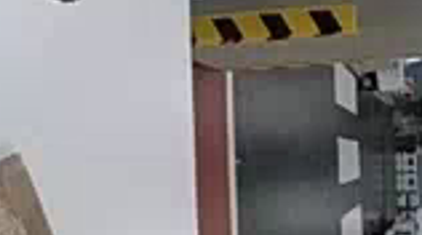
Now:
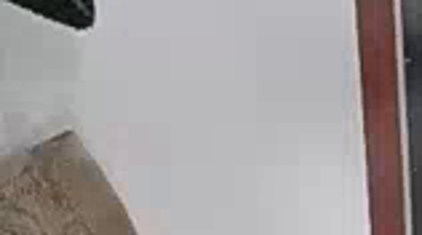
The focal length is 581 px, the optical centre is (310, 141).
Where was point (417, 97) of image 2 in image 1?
[248, 198]
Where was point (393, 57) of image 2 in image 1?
[226, 158]
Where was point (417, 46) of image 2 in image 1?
[249, 149]
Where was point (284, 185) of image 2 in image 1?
[136, 222]
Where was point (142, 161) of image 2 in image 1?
[46, 188]
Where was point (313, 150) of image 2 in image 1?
[158, 201]
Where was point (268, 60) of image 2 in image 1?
[129, 132]
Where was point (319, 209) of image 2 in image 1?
out of view
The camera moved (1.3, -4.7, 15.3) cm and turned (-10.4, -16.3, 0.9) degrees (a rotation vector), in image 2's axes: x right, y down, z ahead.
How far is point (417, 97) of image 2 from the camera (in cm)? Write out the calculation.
Same point in image 1: (248, 198)
Lens distortion: small
Without the rotation = (248, 198) rotated by (10.4, 16.3, -0.9) degrees = (415, 91)
Shift in y = 91 - 97 = -6 px, too small to triangulate
Estimated depth ≈ 322.1 cm
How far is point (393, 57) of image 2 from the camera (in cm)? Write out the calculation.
Same point in image 1: (226, 158)
Lens distortion: small
Without the rotation = (226, 158) rotated by (10.4, 16.3, -0.9) degrees = (392, 51)
Shift in y = 51 - 57 = -6 px, too small to triangulate
Estimated depth ≈ 290.3 cm
